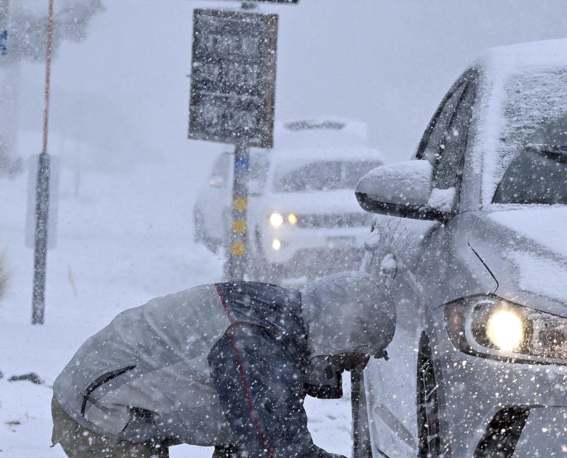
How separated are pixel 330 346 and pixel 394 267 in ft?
4.46

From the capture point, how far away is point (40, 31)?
53808 millimetres

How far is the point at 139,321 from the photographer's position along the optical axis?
6.94 m

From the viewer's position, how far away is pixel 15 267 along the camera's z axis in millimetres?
33389

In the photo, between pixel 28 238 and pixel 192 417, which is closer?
pixel 192 417

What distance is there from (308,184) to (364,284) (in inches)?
735

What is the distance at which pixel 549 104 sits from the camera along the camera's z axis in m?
7.12

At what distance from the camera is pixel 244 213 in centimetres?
1946

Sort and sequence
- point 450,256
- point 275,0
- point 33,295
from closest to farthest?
point 450,256
point 275,0
point 33,295

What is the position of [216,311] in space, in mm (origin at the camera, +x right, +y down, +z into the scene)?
(-190, 235, 6518)

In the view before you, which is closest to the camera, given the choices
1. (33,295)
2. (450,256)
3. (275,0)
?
(450,256)

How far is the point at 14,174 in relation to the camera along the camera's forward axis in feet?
199

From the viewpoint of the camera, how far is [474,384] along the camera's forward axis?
5349 millimetres

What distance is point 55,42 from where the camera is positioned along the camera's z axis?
57121 millimetres

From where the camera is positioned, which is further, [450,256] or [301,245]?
[301,245]

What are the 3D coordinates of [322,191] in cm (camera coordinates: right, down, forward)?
(42, -40, 2466)

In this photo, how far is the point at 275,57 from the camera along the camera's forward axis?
18.4 metres

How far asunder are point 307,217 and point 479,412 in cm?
1864

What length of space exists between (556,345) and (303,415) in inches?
52.0

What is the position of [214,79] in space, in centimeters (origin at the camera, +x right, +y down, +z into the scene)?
(-56, -120, 1846)

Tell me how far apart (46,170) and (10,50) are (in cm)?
3158

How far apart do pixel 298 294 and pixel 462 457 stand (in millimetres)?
1511

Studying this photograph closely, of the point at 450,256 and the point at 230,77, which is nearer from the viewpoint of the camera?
the point at 450,256
